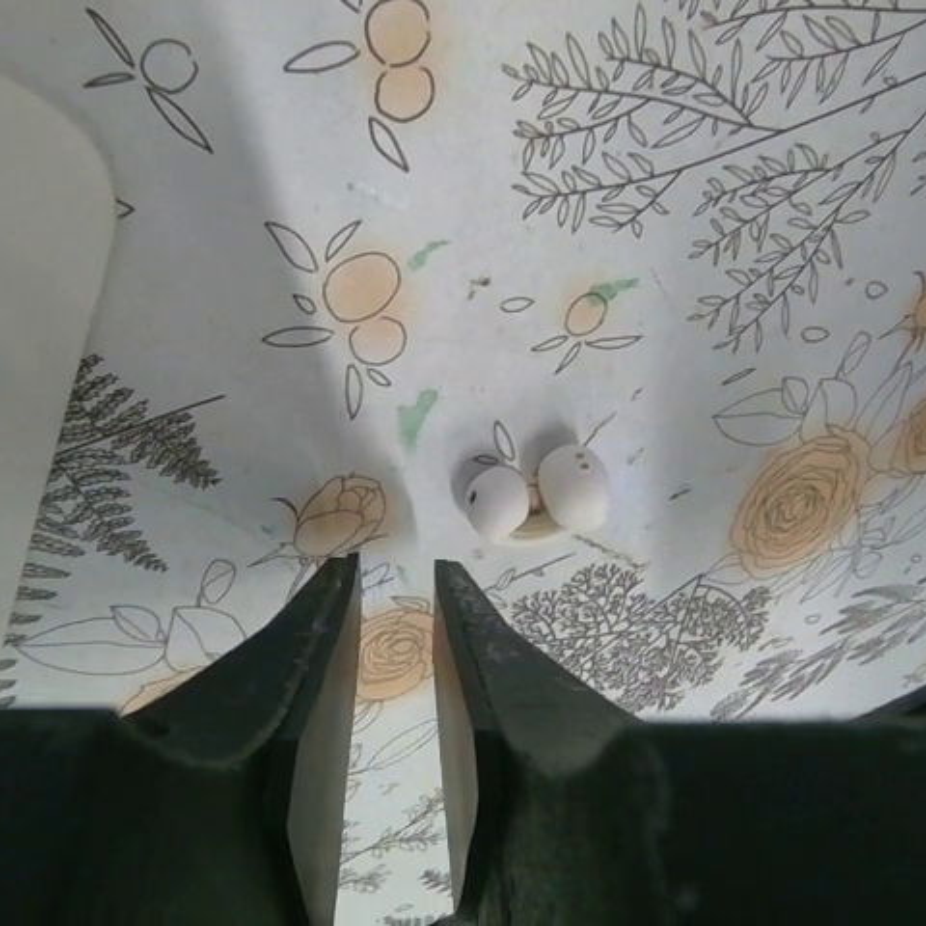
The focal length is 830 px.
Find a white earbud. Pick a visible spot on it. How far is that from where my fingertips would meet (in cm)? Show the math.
Where the fingertips would meet: at (392, 576), depth ≈ 14.9 cm
White earbud: at (573, 483), depth ≈ 15.7 cm
Forward = object depth - fingertip depth = 15.7 - 14.9 = 0.8 cm
Right of the fingertips ≈ 3.4 cm
Down from the fingertips ≈ -1.7 cm
Total distance = sqrt(forward^2 + right^2 + down^2) = sqrt(0.8^2 + 3.4^2 + (-1.7)^2) = 3.9 cm
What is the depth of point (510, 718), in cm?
7.6
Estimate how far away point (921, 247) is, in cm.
16.9
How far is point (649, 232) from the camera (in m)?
0.14
